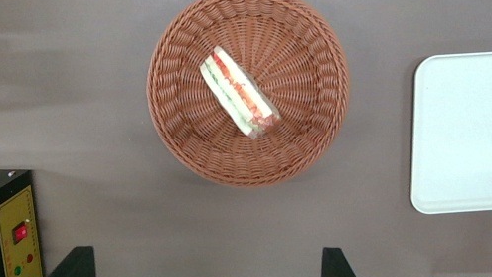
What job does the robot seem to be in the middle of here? It seems to be moving food between a container and a tray.
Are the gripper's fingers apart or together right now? Open, fingers wide apart
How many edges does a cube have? Twelve edges
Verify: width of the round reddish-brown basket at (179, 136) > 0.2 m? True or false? true
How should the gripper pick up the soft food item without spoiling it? Grip it gently by its sides so that it doesn't get squashed.
